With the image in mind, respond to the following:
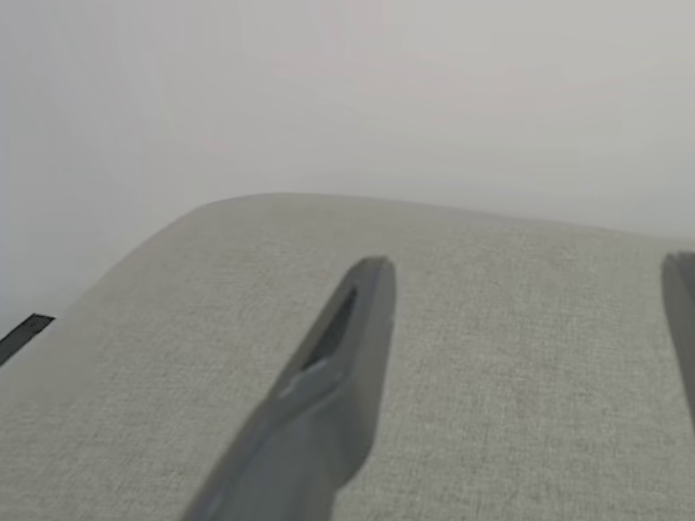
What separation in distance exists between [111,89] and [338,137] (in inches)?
8.17

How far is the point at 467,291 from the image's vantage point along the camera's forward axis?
37.7 centimetres

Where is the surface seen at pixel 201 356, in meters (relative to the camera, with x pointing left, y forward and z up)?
(0.066, 0.351, -0.044)

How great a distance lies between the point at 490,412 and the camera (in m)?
0.30

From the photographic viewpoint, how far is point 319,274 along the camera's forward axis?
401mm

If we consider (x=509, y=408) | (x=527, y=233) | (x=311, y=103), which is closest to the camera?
(x=509, y=408)

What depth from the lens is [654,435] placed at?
10.86 inches

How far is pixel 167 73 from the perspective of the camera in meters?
0.62

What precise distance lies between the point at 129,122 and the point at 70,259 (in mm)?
188

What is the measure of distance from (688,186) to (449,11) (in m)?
0.26

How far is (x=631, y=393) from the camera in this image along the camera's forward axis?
0.30 meters

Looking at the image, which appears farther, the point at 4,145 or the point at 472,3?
the point at 4,145

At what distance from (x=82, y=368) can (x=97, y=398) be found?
0.078 ft

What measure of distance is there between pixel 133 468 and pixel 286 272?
0.444 ft

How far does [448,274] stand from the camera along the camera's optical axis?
0.39 metres

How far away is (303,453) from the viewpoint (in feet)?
0.27

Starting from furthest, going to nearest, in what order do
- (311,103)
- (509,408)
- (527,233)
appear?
(311,103) > (527,233) > (509,408)

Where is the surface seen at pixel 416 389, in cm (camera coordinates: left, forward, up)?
(-3.2, 31.8, -5.9)

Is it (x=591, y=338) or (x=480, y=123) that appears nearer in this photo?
(x=591, y=338)

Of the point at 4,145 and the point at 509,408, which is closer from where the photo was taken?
the point at 509,408

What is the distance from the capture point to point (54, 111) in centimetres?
68.1

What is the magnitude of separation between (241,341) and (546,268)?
17.0 cm

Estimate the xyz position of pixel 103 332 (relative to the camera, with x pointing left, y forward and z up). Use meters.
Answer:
(0.116, 0.374, -0.034)
